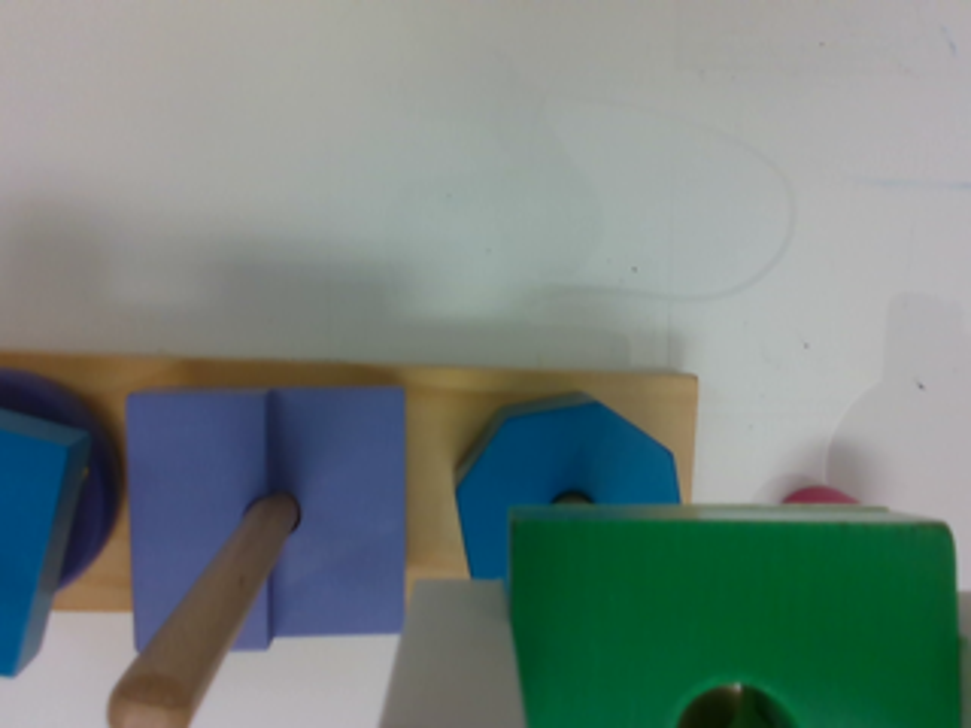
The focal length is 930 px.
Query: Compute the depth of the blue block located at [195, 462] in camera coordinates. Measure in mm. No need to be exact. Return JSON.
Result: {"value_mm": 271}
